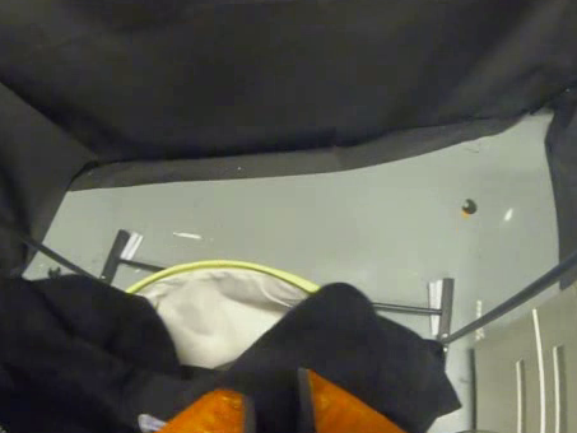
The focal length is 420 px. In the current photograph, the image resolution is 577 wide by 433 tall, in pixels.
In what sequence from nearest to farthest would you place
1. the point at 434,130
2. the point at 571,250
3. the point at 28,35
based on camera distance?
the point at 28,35, the point at 571,250, the point at 434,130

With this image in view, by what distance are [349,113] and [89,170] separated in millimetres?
801

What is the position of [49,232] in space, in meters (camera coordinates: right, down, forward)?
(-0.709, 0.058, 1.063)

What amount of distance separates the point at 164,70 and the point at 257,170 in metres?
0.410

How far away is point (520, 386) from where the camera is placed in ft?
1.650

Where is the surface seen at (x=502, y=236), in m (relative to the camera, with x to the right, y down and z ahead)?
(0.552, 0.061, 0.951)

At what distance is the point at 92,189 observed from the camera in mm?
1139

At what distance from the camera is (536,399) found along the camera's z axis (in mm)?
445

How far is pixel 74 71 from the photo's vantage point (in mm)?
819

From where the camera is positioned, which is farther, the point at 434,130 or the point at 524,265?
the point at 434,130

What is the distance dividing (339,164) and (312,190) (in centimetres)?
11.9

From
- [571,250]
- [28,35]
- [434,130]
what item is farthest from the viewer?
[434,130]

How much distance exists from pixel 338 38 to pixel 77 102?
67.1cm

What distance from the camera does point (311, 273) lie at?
0.945 metres

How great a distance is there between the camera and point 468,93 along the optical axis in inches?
38.35

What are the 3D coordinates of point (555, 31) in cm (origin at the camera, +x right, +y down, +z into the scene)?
(67.2, -51.6, 75.5)

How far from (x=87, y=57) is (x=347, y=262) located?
0.821 m

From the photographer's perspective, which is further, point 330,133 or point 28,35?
point 330,133

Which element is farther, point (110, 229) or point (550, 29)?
point (110, 229)

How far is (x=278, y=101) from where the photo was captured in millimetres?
983

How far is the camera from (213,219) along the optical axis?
3.439 ft

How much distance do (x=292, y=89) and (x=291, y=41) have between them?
16.0 cm

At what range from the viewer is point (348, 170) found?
1.104 meters
